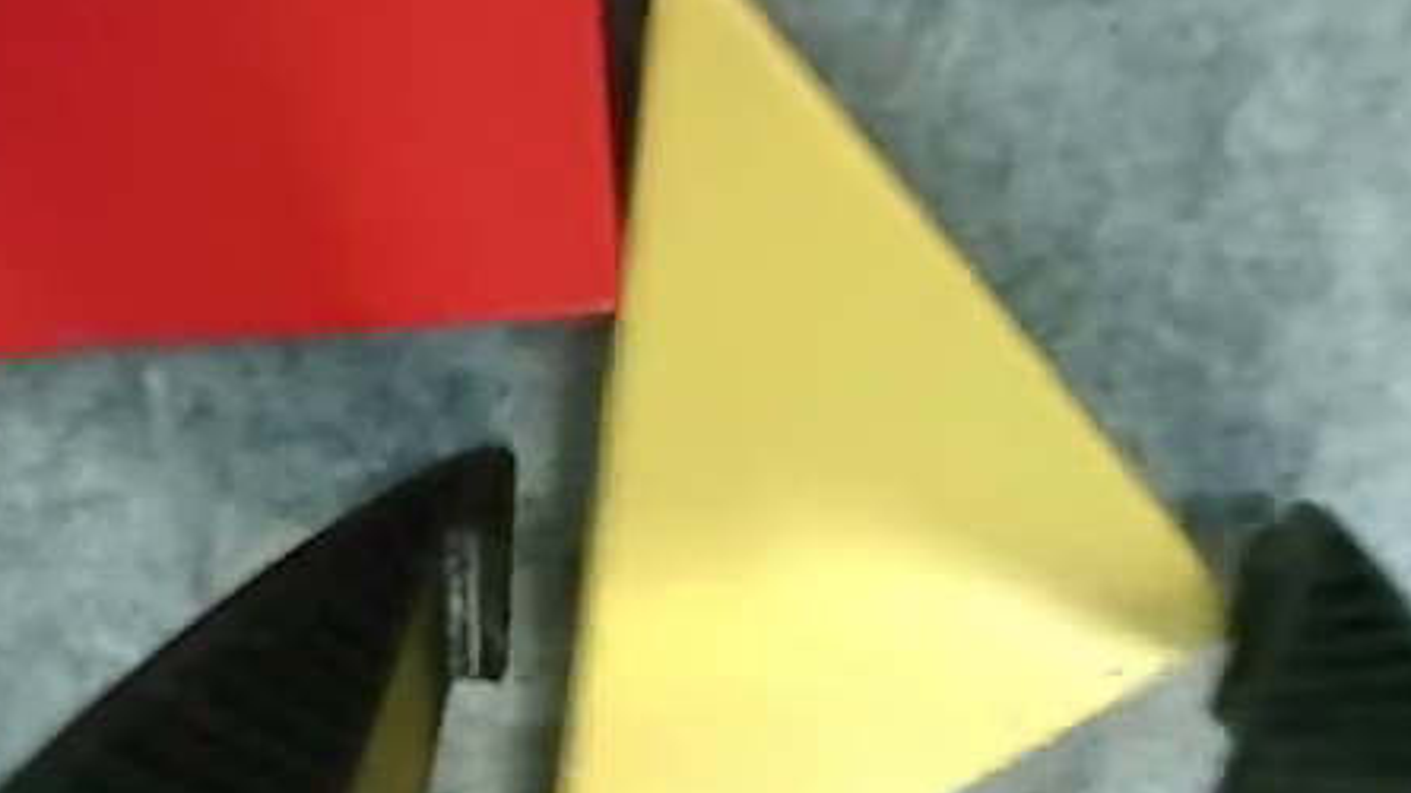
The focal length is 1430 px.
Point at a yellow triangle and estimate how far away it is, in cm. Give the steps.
Pixel: (819, 445)
Edge pixels: (601, 446), (1168, 512)
Size in pixels = √((1168 - 601)² + (512 - 446)²) = 571 px
Physical size ≈ 4.3 cm
Depth = focal length × physical size / size in pixels = 1430 × 4.3 / 571 = 10.8 cm
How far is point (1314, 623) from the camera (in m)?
0.10
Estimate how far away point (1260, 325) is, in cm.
11.1
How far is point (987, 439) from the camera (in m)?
0.11
